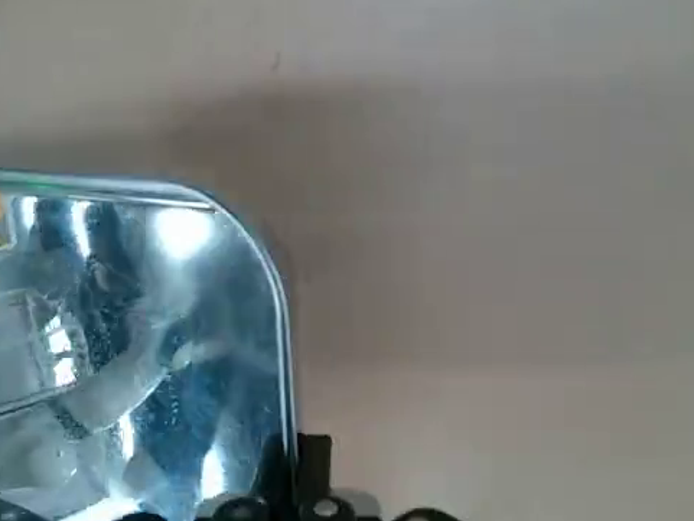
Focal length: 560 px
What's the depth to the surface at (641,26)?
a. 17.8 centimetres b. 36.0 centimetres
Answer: b
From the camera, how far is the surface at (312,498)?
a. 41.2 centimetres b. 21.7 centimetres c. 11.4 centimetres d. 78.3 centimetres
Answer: c
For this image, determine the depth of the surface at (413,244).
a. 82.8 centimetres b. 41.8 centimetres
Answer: b
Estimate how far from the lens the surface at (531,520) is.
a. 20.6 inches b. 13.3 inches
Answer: a
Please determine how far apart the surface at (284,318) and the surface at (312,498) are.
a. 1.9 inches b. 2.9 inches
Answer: a
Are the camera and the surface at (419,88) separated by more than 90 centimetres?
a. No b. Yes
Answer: a
